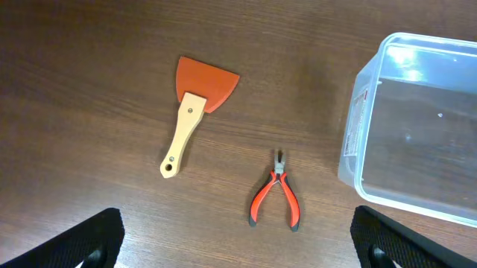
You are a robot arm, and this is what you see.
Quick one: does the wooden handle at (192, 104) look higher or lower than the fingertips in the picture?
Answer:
Higher.
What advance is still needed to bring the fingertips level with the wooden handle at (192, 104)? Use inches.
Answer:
10.6 inches.
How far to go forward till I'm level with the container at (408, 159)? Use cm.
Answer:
22.0 centimetres.
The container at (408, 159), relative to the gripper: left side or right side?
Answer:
Right.
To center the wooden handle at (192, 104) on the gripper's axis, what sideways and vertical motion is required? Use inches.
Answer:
Left by 2.7 inches / down by 1.8 inches.
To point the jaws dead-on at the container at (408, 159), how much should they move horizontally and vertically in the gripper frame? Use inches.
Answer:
Right by 9.4 inches / down by 4.3 inches.
